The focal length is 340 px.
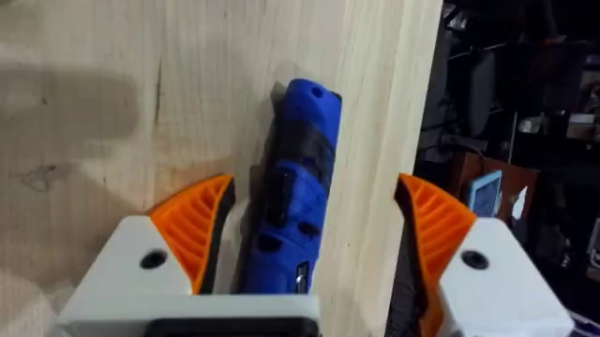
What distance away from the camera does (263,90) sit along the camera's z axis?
220 millimetres

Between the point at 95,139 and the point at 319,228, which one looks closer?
the point at 95,139

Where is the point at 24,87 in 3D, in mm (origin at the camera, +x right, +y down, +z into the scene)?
(-107, -29, 131)

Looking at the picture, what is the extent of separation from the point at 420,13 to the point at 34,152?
34.2 centimetres

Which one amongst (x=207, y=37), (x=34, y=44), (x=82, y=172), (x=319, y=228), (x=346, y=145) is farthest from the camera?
(x=346, y=145)

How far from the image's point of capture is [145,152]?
0.17 metres

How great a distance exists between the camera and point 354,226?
360 mm

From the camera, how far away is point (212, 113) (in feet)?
0.64

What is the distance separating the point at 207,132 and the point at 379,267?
32.0 cm

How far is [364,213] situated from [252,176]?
17.6cm

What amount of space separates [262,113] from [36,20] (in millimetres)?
123

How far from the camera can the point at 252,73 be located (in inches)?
8.25

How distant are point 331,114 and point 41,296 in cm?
17.5

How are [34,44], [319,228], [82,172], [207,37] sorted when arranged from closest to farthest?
[34,44] < [82,172] < [207,37] < [319,228]

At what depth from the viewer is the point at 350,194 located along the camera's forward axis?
336 millimetres

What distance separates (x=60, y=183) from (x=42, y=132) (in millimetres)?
23

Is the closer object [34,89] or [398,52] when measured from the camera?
[34,89]

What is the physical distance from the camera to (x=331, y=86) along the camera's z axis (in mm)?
271

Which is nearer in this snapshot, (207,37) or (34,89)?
(34,89)

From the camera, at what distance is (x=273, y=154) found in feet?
0.79

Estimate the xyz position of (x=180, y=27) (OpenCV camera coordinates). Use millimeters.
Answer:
(-61, -68, 170)

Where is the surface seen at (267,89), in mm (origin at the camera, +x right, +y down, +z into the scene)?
(-24, -48, 222)

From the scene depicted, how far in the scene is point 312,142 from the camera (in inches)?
8.05
